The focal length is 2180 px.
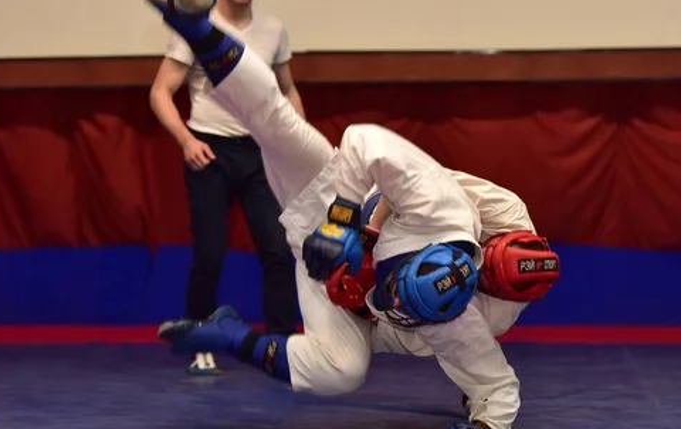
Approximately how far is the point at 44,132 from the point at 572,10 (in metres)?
2.63

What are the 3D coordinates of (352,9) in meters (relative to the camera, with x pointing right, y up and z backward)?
(0.06, 0.96, -10.22)

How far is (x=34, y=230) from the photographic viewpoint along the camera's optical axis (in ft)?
35.0

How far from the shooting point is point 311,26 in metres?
10.3

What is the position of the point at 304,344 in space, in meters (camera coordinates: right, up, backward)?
(-0.11, -0.40, -6.72)

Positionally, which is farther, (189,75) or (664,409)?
(189,75)

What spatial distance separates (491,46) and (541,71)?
300mm

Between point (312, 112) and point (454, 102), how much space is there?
0.68m

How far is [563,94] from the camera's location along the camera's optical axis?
10.2 meters

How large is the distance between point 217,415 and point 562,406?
1187 mm

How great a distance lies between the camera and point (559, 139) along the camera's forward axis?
10.2m

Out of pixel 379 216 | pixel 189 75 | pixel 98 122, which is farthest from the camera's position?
pixel 98 122

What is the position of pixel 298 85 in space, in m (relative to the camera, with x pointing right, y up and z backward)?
(-0.20, 0.60, -10.25)

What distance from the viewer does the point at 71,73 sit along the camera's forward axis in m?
10.3

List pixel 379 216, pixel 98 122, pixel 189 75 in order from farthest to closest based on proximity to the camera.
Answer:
pixel 98 122
pixel 189 75
pixel 379 216

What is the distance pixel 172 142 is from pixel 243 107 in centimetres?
398

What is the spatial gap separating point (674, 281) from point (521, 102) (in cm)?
110

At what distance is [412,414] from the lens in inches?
290

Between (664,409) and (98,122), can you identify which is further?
(98,122)

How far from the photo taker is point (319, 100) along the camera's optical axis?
10396 mm

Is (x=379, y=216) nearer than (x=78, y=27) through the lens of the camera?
Yes

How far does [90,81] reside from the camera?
1024cm

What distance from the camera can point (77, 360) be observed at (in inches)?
359
